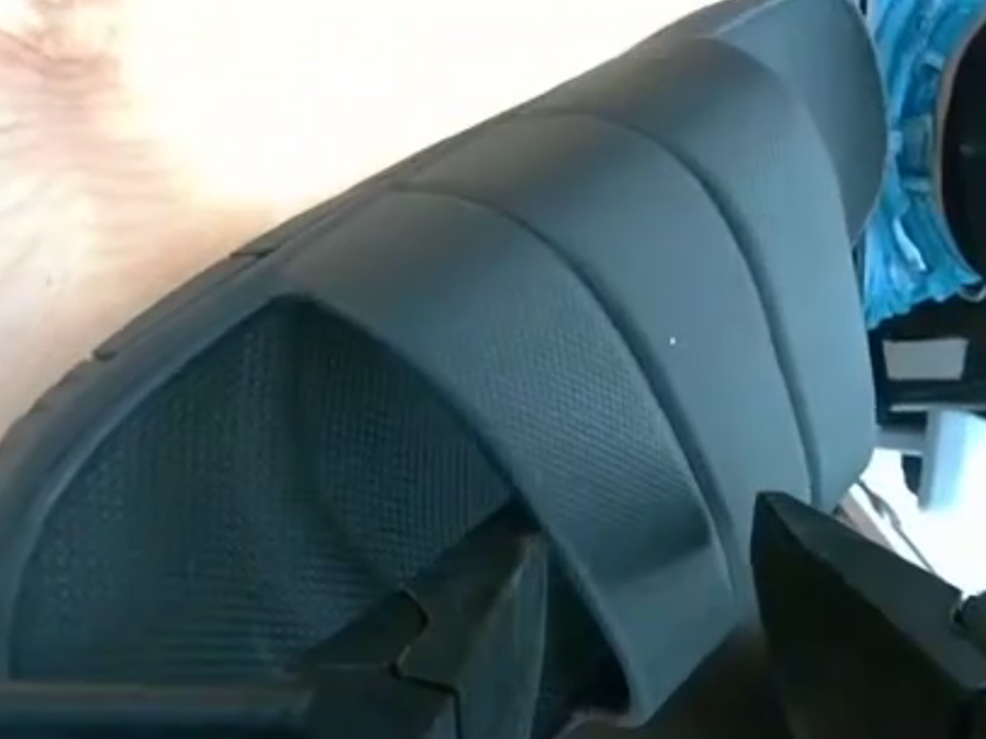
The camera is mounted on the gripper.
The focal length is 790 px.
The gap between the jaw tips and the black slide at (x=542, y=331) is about 1.2 in.
